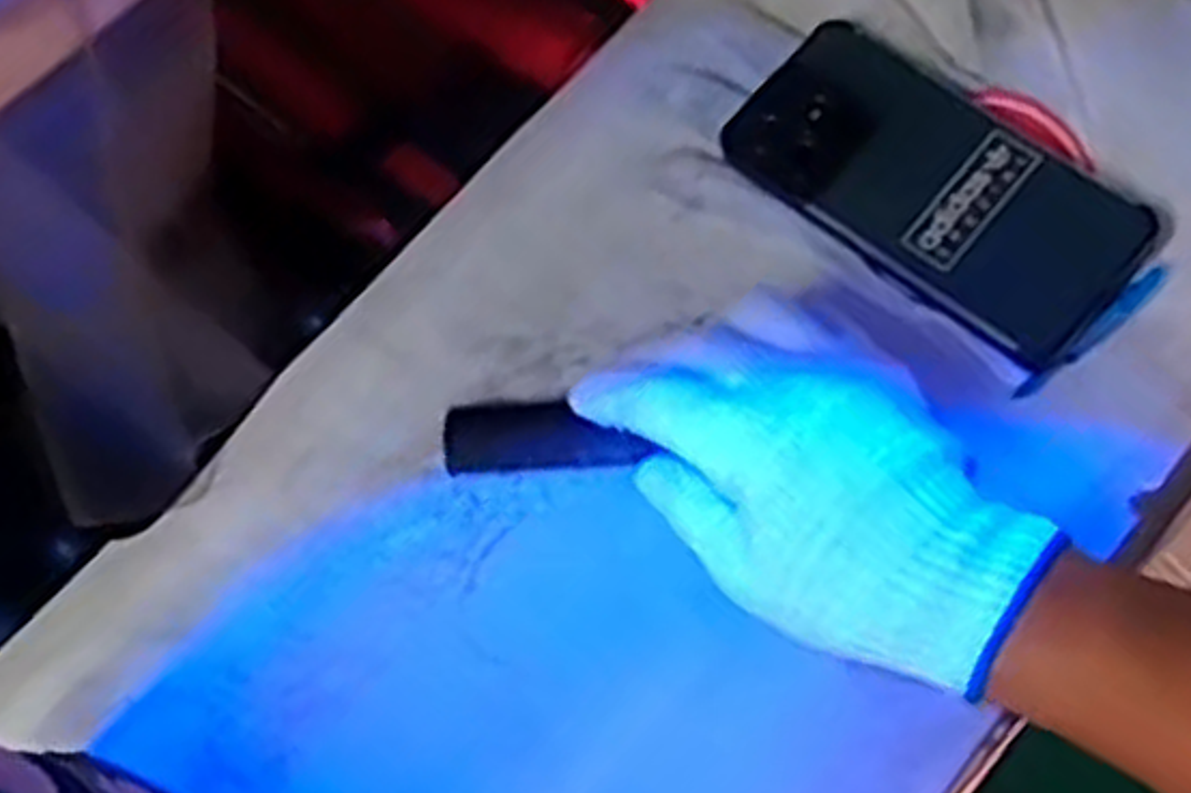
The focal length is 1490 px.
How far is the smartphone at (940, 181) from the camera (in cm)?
58.8
